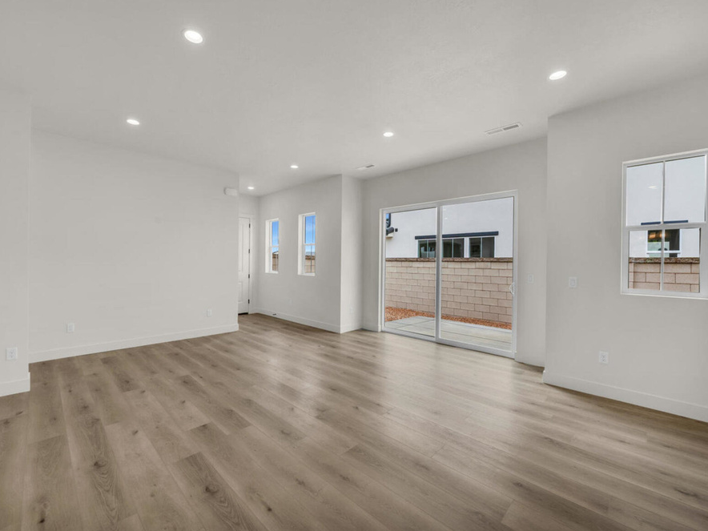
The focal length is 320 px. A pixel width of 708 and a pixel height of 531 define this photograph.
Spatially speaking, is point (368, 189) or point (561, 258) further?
point (368, 189)

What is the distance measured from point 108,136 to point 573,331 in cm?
591

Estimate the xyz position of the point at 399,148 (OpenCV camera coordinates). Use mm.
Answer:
(606, -1625, 4428)

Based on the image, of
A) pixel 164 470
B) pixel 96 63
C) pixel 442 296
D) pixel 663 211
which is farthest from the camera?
pixel 442 296

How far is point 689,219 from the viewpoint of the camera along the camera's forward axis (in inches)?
114

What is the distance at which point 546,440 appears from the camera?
240cm

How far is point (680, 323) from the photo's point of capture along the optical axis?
2.83m

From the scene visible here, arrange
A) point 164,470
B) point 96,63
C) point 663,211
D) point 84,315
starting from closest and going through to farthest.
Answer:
point 164,470 → point 96,63 → point 663,211 → point 84,315

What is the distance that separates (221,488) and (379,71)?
3.13 m

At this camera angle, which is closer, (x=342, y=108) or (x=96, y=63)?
(x=96, y=63)

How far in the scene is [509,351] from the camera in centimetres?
443

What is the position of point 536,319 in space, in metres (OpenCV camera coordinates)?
(2.27, 0.67, 4.12)

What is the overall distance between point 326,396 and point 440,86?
3.03 metres

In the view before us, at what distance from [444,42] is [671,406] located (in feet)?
11.5

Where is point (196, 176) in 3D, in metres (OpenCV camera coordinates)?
(-2.62, -1.47, 5.10)

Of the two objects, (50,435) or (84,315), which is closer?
(50,435)

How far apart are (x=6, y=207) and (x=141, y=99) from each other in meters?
1.59

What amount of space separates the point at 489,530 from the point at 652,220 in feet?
9.97

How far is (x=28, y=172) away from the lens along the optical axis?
9.46 ft

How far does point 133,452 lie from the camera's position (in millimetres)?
2049

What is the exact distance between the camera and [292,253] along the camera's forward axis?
6.63 meters

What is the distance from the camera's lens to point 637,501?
1803 millimetres

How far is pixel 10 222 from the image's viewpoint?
2.80 metres
